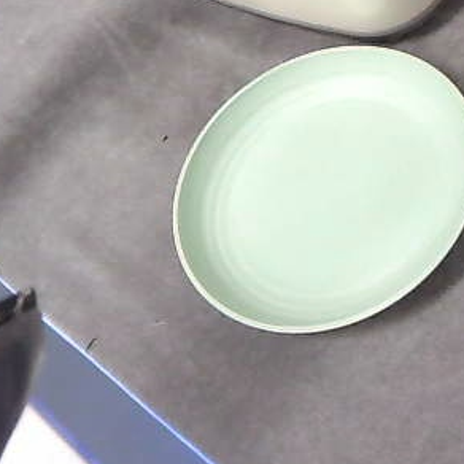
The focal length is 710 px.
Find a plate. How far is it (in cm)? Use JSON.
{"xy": [326, 185], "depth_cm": 46.0}
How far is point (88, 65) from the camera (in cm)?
62.0
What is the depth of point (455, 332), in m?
0.383
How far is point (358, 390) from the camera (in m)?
0.389
